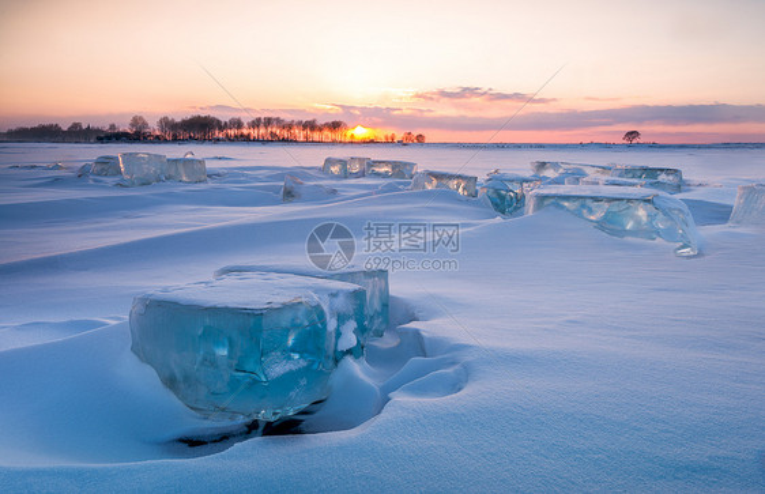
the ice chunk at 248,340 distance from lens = 1.74 metres
